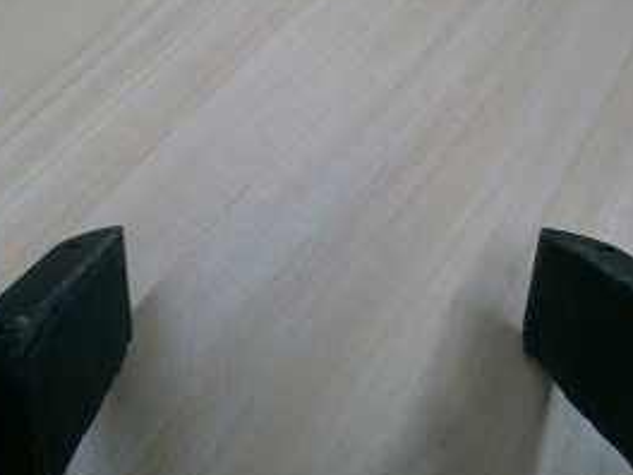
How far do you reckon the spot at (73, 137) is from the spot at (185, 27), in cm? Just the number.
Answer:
5
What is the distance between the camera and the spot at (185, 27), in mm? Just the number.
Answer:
143
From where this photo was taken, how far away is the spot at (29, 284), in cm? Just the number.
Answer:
7
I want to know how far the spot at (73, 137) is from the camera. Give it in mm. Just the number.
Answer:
124
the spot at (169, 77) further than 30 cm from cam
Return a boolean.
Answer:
False
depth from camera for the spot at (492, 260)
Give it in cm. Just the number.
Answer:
12
